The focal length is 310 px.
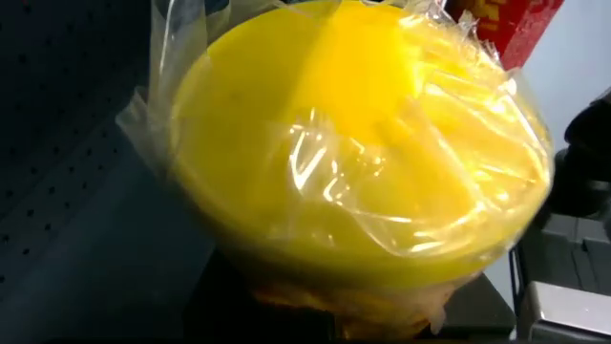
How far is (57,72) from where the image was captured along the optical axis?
274 millimetres

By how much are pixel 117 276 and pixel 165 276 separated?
0.040m

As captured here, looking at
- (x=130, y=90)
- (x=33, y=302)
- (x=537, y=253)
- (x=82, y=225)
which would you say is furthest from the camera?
(x=537, y=253)

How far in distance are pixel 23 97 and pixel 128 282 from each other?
0.556 feet

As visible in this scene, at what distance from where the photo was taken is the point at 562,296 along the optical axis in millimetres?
397

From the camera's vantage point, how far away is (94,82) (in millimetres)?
314

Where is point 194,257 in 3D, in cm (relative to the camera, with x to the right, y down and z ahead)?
(-10.0, 7.0, 28.4)

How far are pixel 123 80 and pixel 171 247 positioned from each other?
0.200m

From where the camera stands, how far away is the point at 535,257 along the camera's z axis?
43.3 cm

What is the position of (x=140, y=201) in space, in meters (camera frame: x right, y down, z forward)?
(-0.168, 0.022, 0.322)

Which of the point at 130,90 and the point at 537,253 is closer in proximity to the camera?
the point at 130,90

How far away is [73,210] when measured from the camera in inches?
12.16

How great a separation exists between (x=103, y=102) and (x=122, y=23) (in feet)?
0.287

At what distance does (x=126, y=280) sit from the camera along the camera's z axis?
26.9 centimetres

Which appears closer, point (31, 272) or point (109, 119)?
point (31, 272)

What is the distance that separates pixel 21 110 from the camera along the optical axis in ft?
0.822

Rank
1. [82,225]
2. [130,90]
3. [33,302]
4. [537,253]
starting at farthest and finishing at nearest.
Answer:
1. [537,253]
2. [130,90]
3. [82,225]
4. [33,302]

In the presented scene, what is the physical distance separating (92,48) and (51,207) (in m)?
0.155

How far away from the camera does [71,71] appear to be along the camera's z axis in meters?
0.285

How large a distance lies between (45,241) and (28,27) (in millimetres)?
180

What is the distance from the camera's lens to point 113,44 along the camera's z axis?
0.327m

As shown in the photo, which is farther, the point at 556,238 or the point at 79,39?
the point at 556,238

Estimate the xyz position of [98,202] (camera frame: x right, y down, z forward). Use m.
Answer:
(-0.211, 0.023, 0.321)
